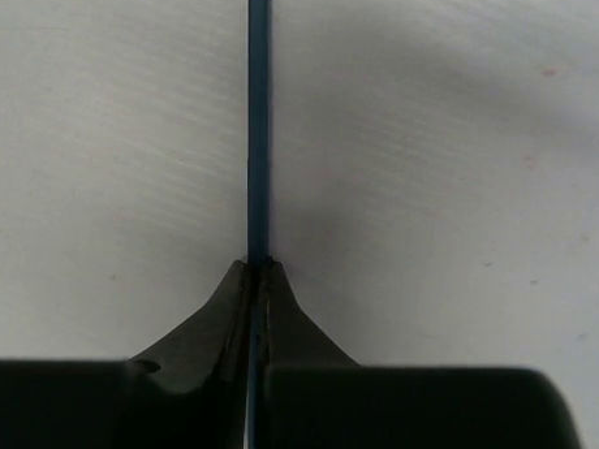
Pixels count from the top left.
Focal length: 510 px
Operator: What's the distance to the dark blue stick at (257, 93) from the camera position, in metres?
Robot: 0.130 metres
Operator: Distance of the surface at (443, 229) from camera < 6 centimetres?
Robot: no
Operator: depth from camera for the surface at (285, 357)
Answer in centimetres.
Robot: 8.0 centimetres
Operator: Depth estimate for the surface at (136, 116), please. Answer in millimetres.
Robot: 136 millimetres
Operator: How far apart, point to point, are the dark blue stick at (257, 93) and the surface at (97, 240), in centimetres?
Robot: 6.8 centimetres
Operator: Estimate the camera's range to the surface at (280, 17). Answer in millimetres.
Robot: 123 millimetres
